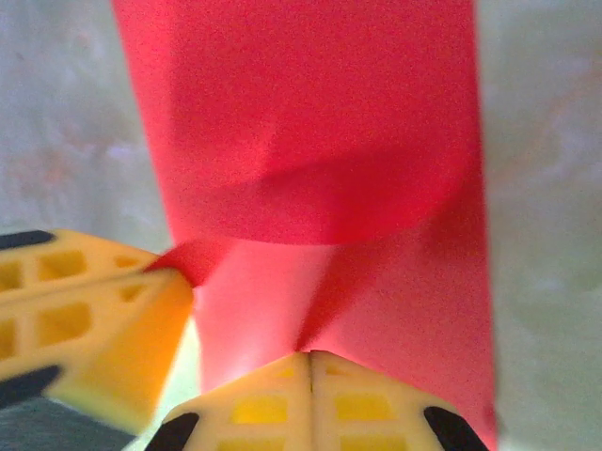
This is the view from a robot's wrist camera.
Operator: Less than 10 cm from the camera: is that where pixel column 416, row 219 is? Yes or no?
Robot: yes
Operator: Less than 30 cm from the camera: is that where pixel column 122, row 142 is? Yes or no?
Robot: yes
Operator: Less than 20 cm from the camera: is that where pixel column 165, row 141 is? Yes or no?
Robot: yes
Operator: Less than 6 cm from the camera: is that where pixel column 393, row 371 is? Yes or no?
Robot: no
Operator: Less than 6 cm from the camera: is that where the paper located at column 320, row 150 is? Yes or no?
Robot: no
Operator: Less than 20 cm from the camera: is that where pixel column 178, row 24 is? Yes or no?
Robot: yes
